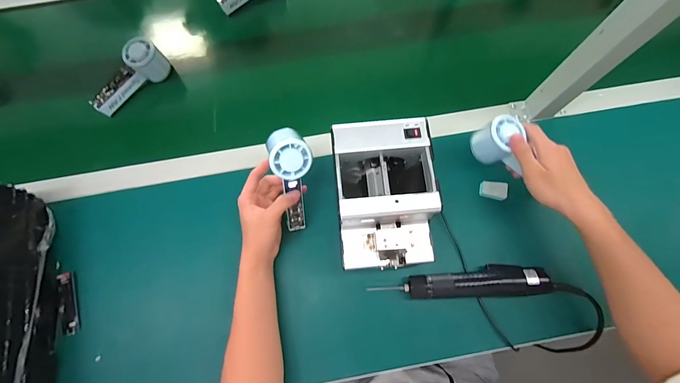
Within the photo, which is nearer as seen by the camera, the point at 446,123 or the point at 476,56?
the point at 446,123

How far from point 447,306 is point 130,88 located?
0.676 meters

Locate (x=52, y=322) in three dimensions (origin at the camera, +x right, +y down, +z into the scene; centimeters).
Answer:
(-43.3, 19.8, 47.0)

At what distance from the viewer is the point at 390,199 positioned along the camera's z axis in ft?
1.229

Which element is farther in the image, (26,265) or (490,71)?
(490,71)

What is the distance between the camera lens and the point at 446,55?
7.348ft

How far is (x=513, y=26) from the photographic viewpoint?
1.792m

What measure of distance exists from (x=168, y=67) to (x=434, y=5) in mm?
649

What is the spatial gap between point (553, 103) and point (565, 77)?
48 millimetres

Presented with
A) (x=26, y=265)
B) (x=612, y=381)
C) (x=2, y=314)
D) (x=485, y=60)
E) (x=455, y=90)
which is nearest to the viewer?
(x=2, y=314)

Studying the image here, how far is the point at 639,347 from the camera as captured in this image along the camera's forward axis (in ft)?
1.216

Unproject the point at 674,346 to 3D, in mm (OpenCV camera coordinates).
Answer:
(373, 173, 348)

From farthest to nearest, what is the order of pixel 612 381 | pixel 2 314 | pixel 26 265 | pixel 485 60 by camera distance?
1. pixel 485 60
2. pixel 612 381
3. pixel 26 265
4. pixel 2 314

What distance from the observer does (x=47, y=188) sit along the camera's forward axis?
50.4 cm

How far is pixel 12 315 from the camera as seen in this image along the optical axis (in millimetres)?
420

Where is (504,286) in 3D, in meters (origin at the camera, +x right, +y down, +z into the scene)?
(0.236, 0.137, 0.447)

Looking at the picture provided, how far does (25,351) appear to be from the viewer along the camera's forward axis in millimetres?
428

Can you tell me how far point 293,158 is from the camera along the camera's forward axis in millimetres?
418

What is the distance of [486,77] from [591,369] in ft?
6.558

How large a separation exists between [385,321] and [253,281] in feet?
0.726

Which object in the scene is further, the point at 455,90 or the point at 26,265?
the point at 455,90

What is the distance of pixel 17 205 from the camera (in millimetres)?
461

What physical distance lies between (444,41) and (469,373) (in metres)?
2.130
